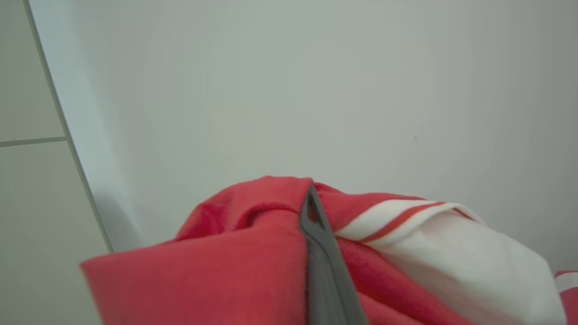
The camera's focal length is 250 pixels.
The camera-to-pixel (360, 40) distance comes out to 60 cm.
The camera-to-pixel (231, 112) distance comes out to 78 cm.
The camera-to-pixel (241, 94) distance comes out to 75 cm.
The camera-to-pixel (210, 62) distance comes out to 75 cm.
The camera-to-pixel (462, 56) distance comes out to 52 cm.
